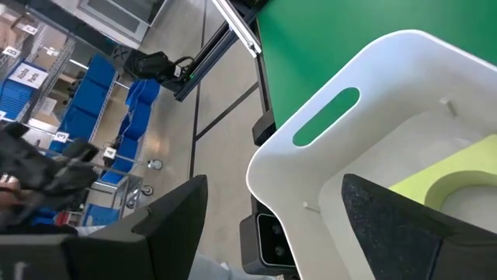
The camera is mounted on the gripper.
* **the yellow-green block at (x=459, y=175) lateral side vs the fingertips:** right
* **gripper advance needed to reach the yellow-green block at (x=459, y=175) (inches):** 1
